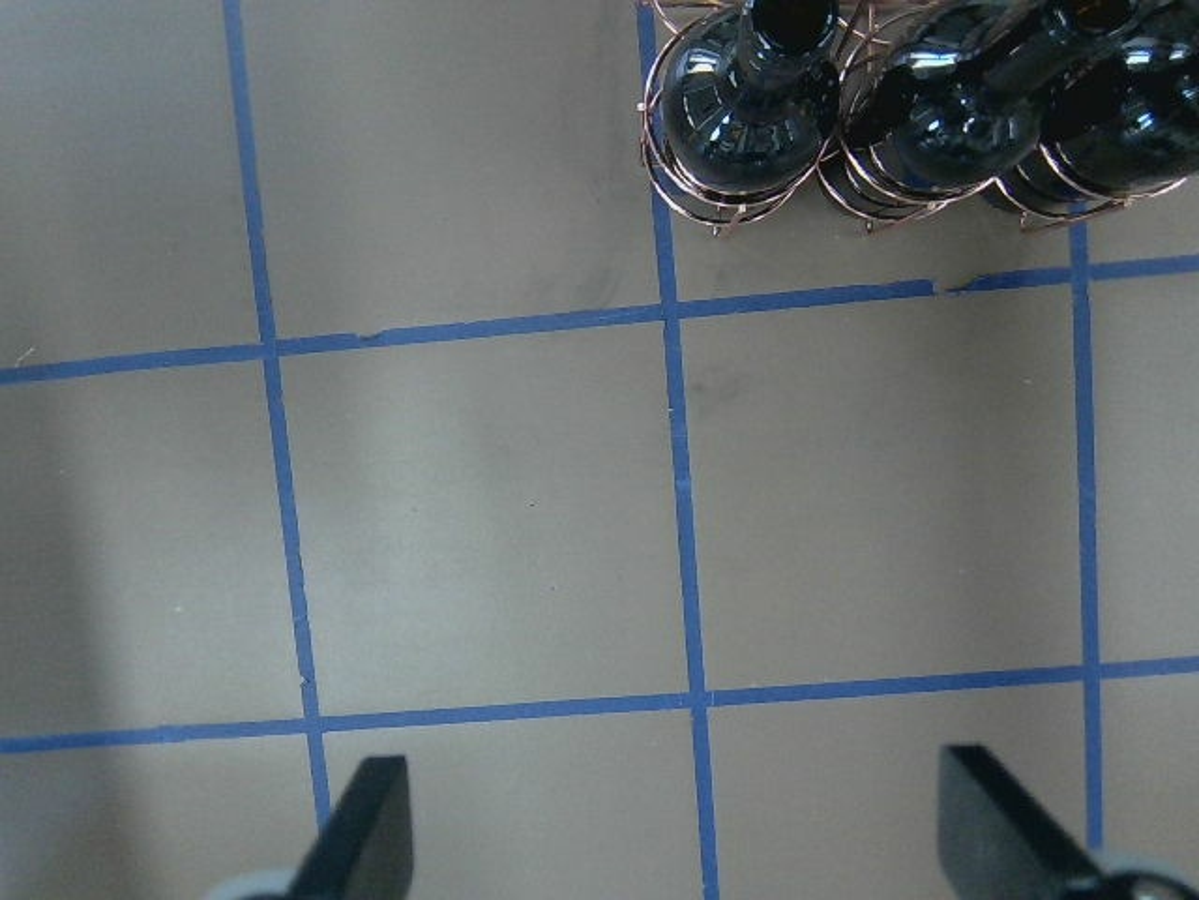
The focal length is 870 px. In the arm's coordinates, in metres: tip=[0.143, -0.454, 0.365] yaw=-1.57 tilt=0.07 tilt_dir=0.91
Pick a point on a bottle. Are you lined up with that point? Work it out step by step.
Bottle: at (752, 94)
Going straight down, the gripper lands at: (661, 516)
Offset right in the image ≈ 0.037 m
Offset up in the image ≈ 0.187 m
Image right, in the arm's axes = (cos(yaw), sin(yaw)) = (cos(-1.57), sin(-1.57)) = (0.001, -1.000)
Image up, in the arm's axes = (-sin(yaw), cos(yaw)) = (1.000, 0.001)
Move = offset right × image right + offset up × image up = 0.037 × (0.001, -1.000) + 0.187 × (1.000, 0.001) = (0.187, -0.037) m
Target = tip + move = (0.143, -0.454) + (0.187, -0.037) = (0.330, -0.491) m
Distance to move = √(0.187² + (-0.037)²) = 0.191 m
Lined up (within 0.02 m)? 0.191 ≥ 0.02, so no
